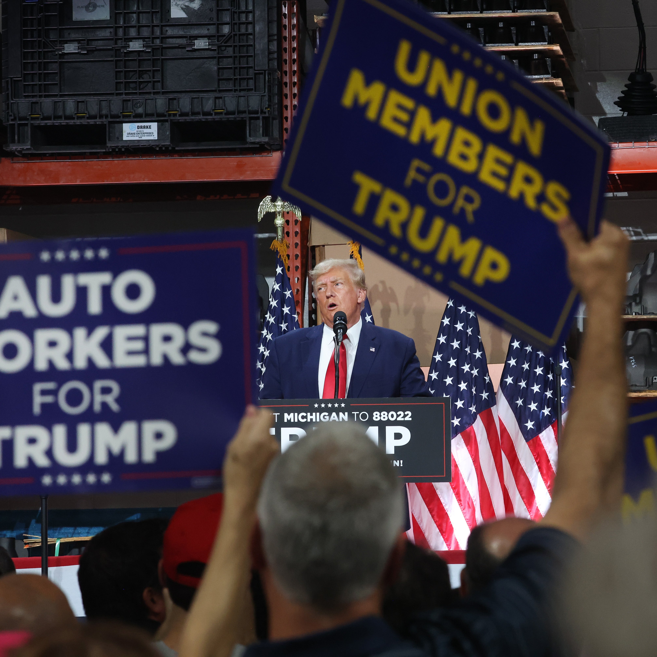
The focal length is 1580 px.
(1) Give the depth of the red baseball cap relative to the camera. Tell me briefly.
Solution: Maybe 8.6 feet.
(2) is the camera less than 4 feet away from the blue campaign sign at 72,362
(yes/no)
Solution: no
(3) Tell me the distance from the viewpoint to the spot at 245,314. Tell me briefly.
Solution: 9.0 feet, roughly.
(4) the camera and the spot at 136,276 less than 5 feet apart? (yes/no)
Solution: no
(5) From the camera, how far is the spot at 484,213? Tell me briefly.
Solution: The spot at 484,213 sits about 8.8 feet away.
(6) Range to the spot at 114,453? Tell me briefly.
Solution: Roughly 9.0 feet.
